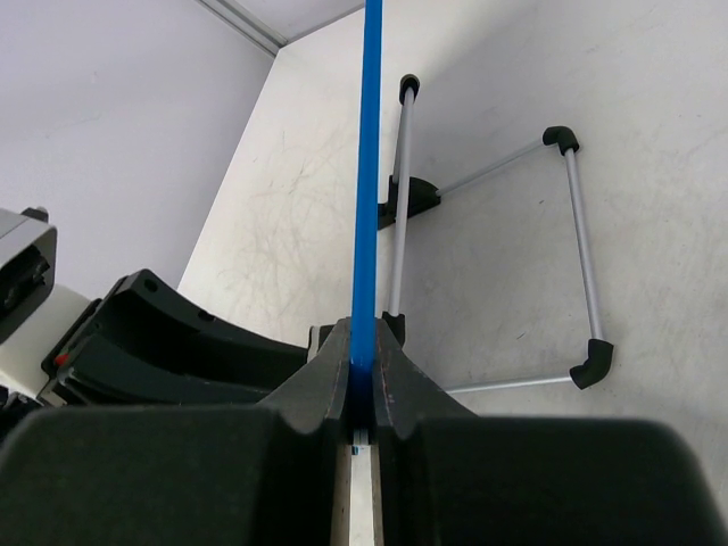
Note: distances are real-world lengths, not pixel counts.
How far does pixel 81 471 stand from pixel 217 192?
80.7cm

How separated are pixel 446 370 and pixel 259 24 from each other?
701 mm

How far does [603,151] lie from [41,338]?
0.303 m

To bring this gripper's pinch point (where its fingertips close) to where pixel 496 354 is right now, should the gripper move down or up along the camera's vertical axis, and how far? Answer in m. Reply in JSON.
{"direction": "down", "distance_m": 0.026}

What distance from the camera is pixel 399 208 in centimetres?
33.8

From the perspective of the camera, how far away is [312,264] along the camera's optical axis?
1.459 ft

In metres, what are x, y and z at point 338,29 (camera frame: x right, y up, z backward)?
(-0.037, 0.342, -0.603)

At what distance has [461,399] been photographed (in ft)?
0.875

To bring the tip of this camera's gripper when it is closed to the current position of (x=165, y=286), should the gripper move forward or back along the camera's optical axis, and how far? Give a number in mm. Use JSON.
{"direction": "forward", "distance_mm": 88}

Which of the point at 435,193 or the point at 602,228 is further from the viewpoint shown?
the point at 435,193

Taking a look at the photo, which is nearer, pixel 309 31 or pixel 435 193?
pixel 435 193

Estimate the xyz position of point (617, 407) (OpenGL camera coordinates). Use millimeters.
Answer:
(117, -60, -205)

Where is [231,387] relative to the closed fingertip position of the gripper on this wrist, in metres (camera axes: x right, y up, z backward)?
(-0.062, -0.034, -0.061)

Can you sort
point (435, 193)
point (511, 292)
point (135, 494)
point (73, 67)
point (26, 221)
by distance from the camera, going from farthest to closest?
point (73, 67) > point (435, 193) > point (511, 292) > point (26, 221) > point (135, 494)

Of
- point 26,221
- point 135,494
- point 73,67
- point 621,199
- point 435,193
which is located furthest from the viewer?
point 73,67

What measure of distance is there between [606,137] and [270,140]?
0.489 meters

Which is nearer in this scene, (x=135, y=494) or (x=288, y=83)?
(x=135, y=494)

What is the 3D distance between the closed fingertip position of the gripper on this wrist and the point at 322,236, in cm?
30.7

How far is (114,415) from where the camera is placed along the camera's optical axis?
34 millimetres

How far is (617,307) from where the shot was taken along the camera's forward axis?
22.0 centimetres

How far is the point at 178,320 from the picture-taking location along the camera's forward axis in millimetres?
227

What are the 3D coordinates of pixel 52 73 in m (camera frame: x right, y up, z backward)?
(-0.436, 0.288, -0.614)

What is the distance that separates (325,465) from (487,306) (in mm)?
239

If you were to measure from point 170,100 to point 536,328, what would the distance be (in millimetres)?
693

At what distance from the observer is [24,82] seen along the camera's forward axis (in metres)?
0.598

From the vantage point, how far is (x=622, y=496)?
0.100ft

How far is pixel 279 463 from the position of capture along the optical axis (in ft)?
0.132
